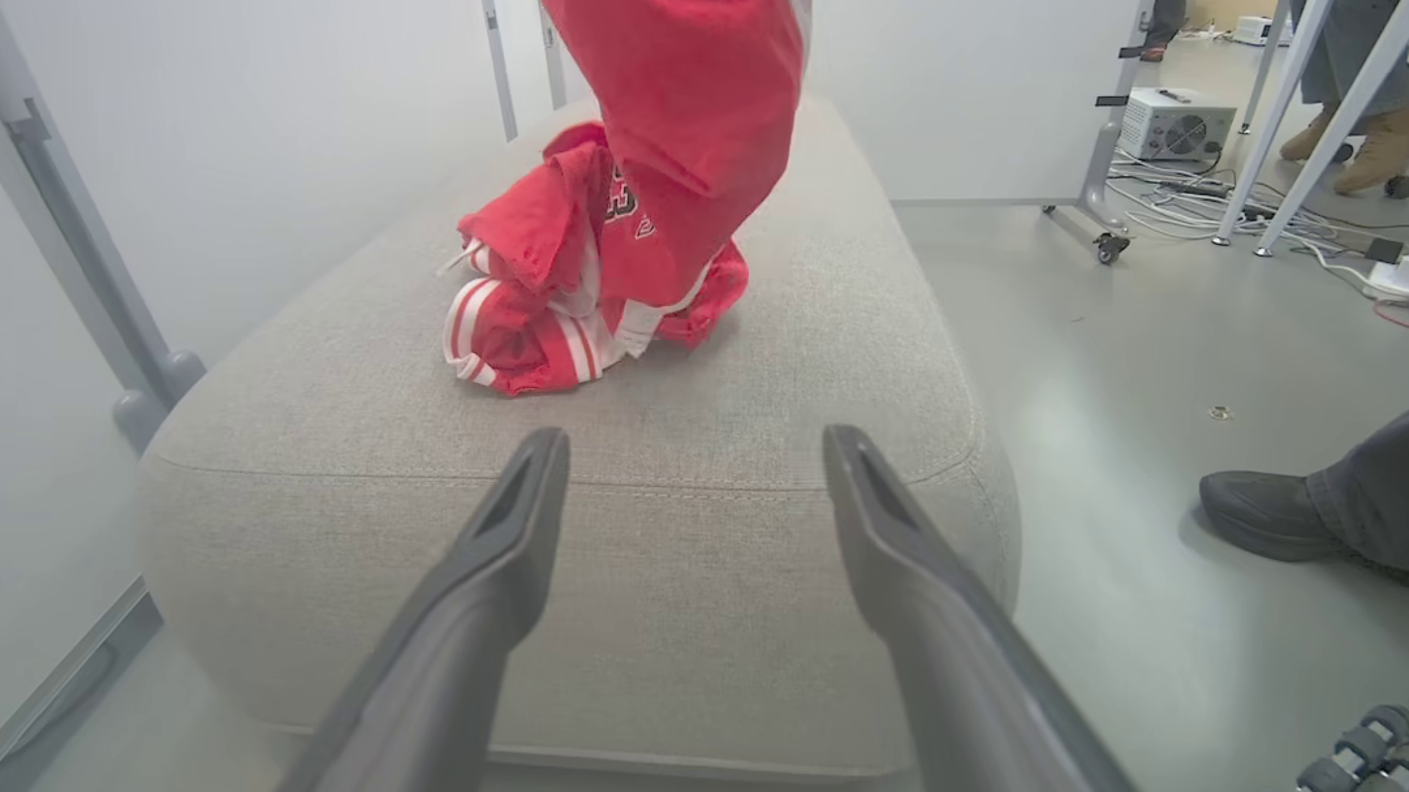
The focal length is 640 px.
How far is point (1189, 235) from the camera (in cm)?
140.5
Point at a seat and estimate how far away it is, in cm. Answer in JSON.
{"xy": [655, 529], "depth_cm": 32.8}
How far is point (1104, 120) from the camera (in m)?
1.32
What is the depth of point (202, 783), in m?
0.51
